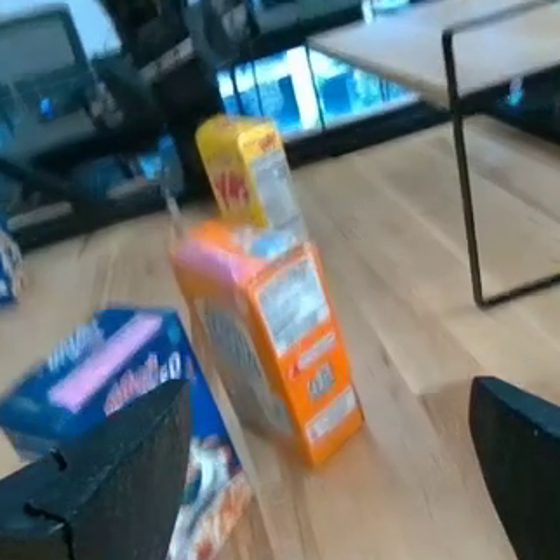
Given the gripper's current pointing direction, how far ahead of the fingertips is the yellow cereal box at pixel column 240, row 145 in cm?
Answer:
About 38.1 centimeters
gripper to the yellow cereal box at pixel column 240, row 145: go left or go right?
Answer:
Left
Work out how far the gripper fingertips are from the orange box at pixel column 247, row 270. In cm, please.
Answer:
About 15.0 centimeters
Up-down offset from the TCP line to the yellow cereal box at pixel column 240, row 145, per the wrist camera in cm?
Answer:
Up: 1.5 centimeters
